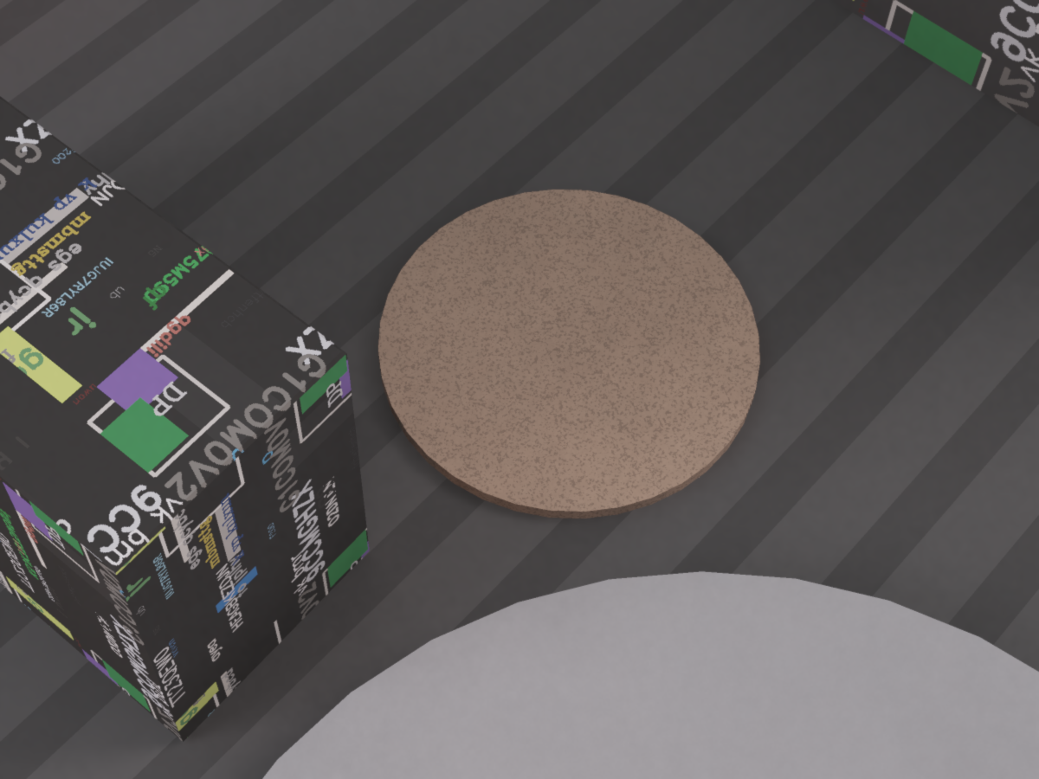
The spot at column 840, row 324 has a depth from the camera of 19.6 inches.
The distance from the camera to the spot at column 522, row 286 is 19.5 inches.
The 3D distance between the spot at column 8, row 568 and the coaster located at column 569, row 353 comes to 6.1 inches.
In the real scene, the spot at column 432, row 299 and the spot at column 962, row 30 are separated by 7.0 inches, point to point.
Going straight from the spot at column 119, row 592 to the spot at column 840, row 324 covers 8.9 inches.
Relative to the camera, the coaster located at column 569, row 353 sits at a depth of 19.1 inches.
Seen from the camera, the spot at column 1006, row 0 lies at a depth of 20.0 inches.
